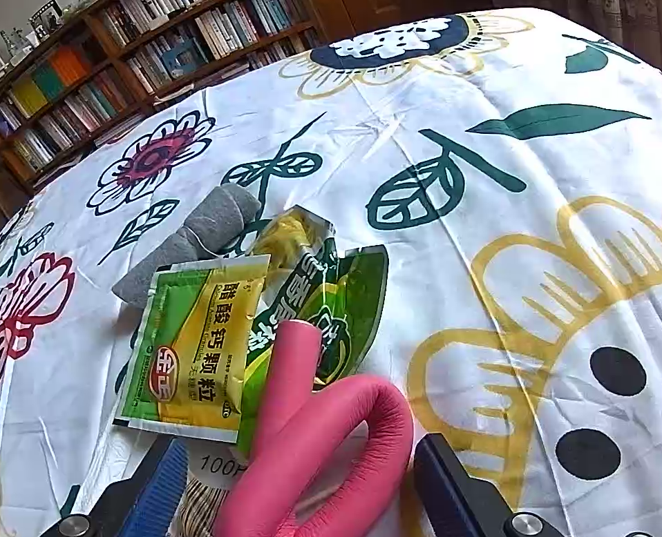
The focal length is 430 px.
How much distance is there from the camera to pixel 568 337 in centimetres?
12.6

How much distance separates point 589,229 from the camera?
0.503 feet

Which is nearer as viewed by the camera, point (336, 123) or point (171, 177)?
point (336, 123)

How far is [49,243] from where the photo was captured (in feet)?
1.135

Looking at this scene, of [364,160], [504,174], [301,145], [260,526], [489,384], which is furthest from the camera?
[301,145]

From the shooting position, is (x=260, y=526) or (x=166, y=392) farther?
(x=166, y=392)

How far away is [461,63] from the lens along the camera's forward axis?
0.295 metres

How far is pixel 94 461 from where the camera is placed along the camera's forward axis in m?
0.153

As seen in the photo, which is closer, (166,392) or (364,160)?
(166,392)

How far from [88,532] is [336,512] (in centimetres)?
6.6

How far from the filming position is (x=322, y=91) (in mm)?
332

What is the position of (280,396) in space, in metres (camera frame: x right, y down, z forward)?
(-0.014, 0.037, 0.119)

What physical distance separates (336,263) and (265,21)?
1720 mm

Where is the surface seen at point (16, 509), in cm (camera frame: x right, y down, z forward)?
(-16.3, 11.9, 14.9)

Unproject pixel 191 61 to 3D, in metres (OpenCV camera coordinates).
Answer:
(-0.564, -0.895, 1.586)

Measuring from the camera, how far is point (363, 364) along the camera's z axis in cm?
14.7

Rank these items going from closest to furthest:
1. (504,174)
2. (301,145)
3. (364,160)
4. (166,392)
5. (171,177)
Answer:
1. (166,392)
2. (504,174)
3. (364,160)
4. (301,145)
5. (171,177)

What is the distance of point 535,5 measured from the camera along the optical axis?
1270 mm

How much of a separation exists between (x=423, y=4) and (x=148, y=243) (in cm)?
188.8

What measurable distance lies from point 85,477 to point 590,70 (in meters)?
0.391

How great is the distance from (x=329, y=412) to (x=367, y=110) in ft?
0.749

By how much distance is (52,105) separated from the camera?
5.155ft

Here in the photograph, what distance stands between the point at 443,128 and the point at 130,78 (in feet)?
5.815
